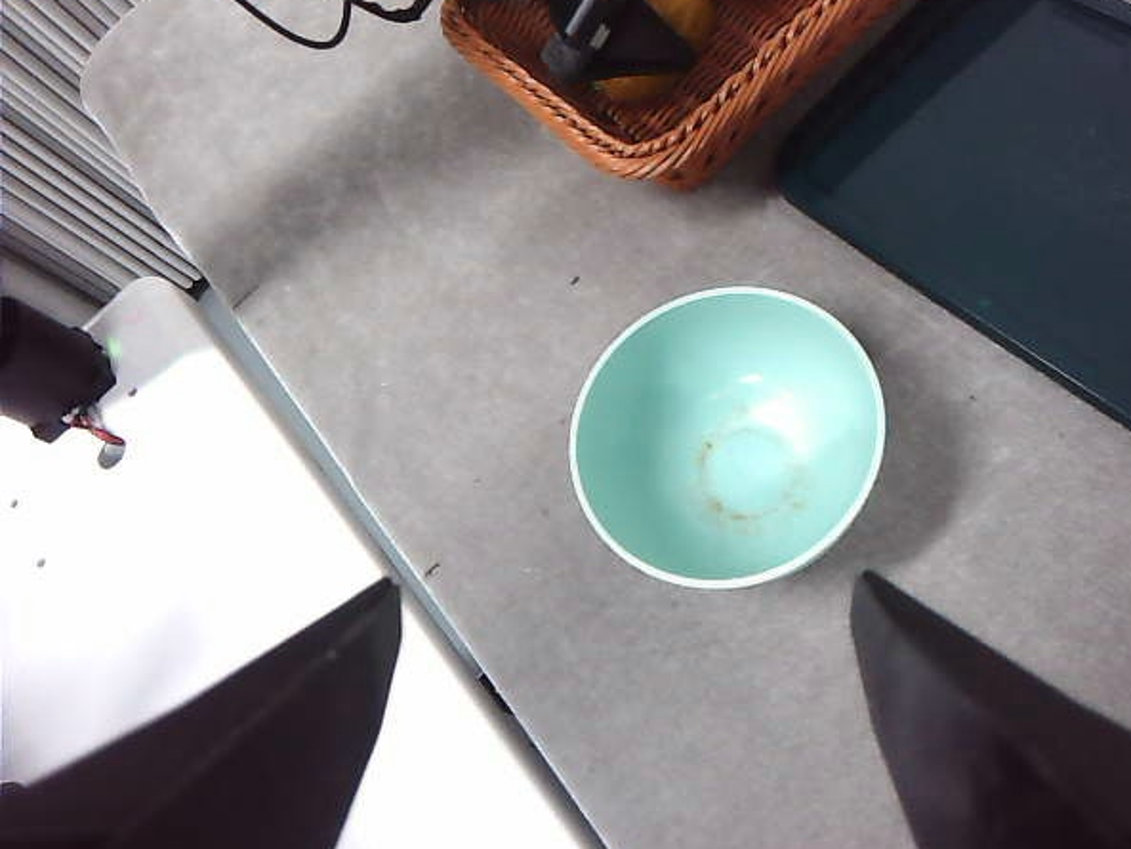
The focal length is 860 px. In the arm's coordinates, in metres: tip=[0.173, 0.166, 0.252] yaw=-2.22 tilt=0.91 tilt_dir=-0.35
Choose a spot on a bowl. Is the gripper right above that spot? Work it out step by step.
Bowl: at (729, 437)
Going straight down, the gripper lands at: (842, 753)
Error right in the picture: about -0.033 m
Error up in the picture: about 0.128 m
Picture right, in the arm's axes = (cos(yaw), sin(yaw)) = (cos(-2.22), sin(-2.22)) = (-0.605, -0.797)
Picture up, in the arm's axes = (-sin(yaw), cos(yaw)) = (0.797, -0.605)
Move = error right * picture right + error up * picture up = -0.033 * (-0.605, -0.797) + 0.128 * (0.797, -0.605) = (0.122, -0.051) m
Goal = tip + move = (0.173, 0.166) + (0.122, -0.051) = (0.295, 0.115) m
Distance to move = sqrt(0.122^2 + (-0.051)^2) = 0.132 m
Lined up (within 0.02 m)? 0.132 >= 0.02, so no
